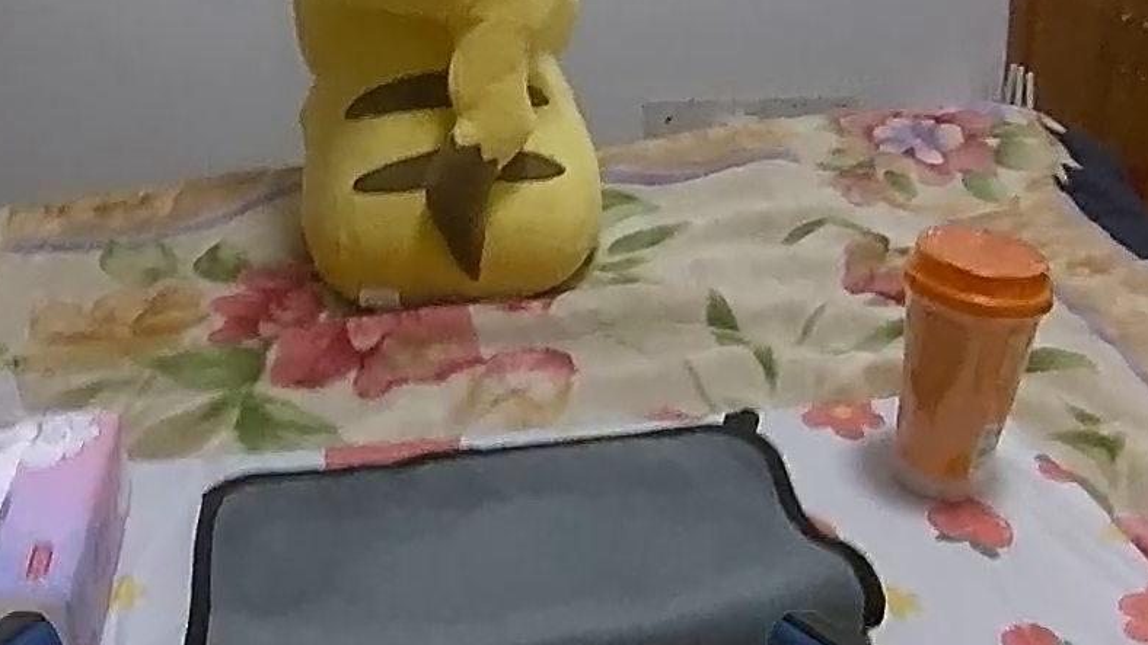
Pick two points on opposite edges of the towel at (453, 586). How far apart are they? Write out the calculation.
True size ≈ 29.8 cm
Edges: (190, 617), (839, 541)
Size in pixels = sqrt((839 - 190)^2 + (617 - 541)^2) = 653 px
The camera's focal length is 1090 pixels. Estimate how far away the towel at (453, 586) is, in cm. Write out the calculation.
Depth = focal length * true size / size in pixels = 1090 * 29.8 / 653 = 49.7 cm
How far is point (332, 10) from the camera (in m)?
0.773
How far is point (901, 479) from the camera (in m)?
0.555
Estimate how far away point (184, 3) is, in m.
1.657
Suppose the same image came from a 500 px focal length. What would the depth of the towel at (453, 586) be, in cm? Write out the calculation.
Depth = focal length * true size / size in pixels = 500 * 29.8 / 653 = 22.8 cm
